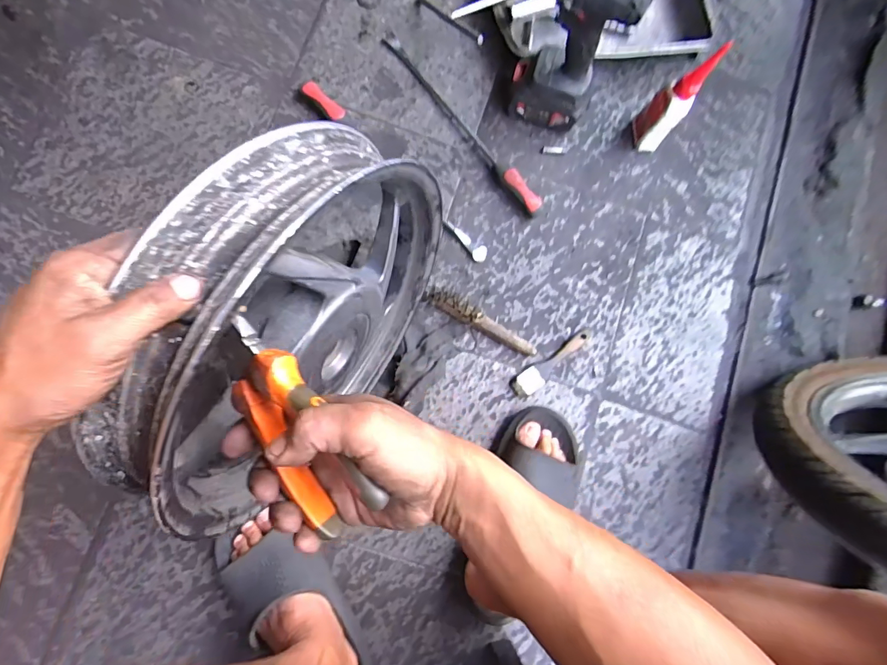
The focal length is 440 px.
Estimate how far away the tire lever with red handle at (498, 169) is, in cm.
67.2
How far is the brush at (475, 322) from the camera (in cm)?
63.6
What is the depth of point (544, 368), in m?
0.638
